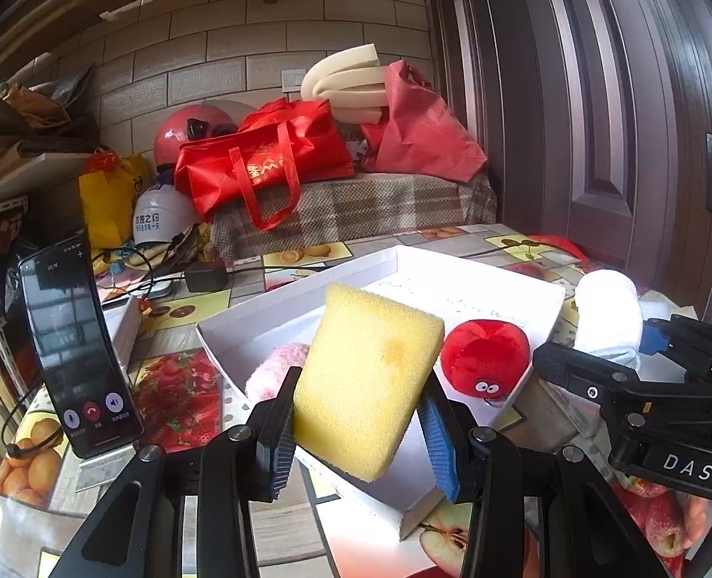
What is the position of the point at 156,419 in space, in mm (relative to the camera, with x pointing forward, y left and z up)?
(201, 167, -106)

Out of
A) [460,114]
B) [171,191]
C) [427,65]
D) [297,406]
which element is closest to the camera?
[297,406]

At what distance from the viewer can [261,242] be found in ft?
2.226

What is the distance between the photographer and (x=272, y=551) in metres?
0.112

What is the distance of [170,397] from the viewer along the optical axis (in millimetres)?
227

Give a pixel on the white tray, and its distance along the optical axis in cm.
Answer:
(464, 275), 37.3 cm

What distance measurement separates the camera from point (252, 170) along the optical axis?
59.9cm

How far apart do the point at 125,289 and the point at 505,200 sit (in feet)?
3.096

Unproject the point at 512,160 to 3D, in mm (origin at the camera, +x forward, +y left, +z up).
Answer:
(733, -436, 366)

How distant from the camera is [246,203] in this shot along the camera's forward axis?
0.606 m

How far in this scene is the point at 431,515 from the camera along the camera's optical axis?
0.131 metres

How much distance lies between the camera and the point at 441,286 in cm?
39.2

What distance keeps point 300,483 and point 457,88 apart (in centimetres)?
103.7

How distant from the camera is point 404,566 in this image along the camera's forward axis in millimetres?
104

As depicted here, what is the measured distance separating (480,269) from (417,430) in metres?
0.233

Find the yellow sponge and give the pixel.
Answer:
(364, 380)

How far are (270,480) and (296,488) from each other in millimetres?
116

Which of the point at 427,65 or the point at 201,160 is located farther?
the point at 427,65
